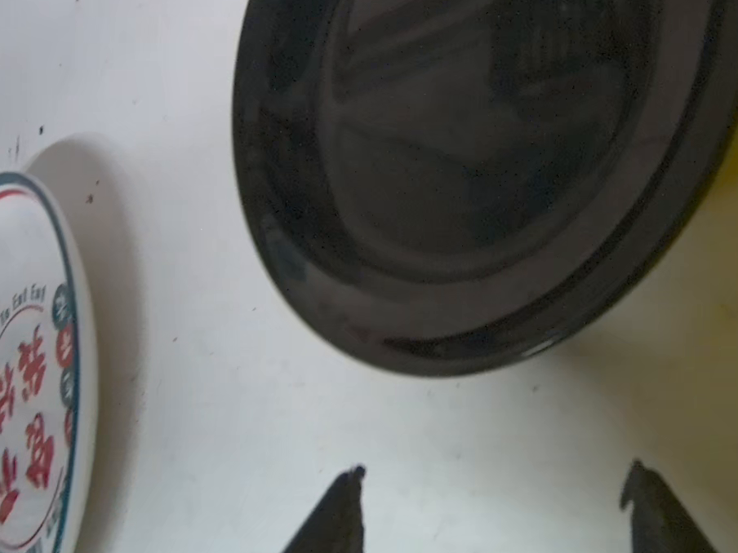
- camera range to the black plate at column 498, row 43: 123 mm
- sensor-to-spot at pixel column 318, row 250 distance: 147 mm
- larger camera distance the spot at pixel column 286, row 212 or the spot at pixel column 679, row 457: the spot at pixel column 286, row 212
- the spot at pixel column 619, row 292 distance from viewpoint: 93 mm
